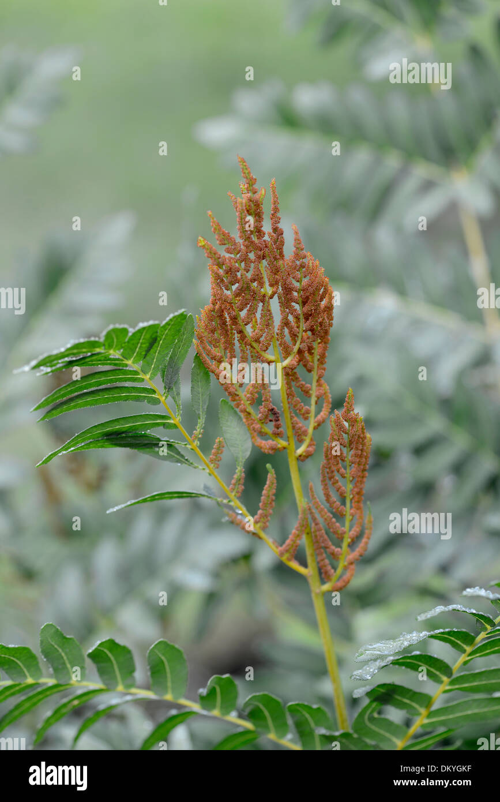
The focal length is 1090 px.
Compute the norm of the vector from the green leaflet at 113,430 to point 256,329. 3.0in
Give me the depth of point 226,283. 18.2in
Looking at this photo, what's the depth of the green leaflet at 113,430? 18.5in
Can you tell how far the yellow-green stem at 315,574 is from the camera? 19.6in
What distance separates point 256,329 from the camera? 18.4in
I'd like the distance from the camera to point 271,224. 18.3in
